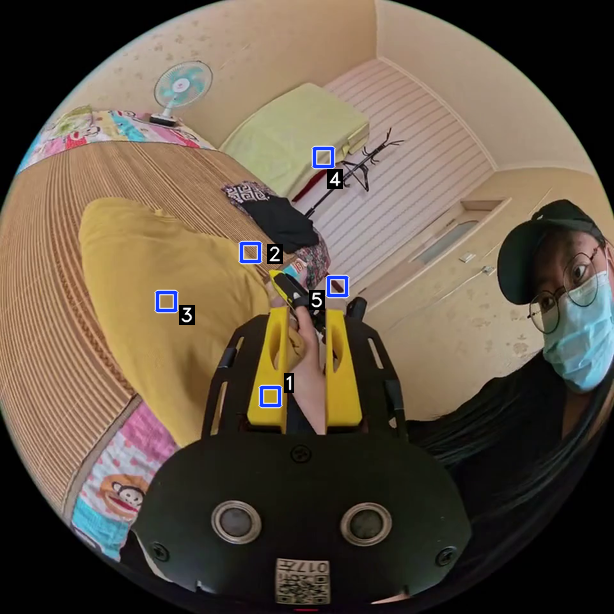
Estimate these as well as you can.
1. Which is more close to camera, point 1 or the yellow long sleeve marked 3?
point 1
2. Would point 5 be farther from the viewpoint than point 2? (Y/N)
Y
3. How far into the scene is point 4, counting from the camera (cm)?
144.5cm
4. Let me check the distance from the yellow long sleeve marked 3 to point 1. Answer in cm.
25.1cm
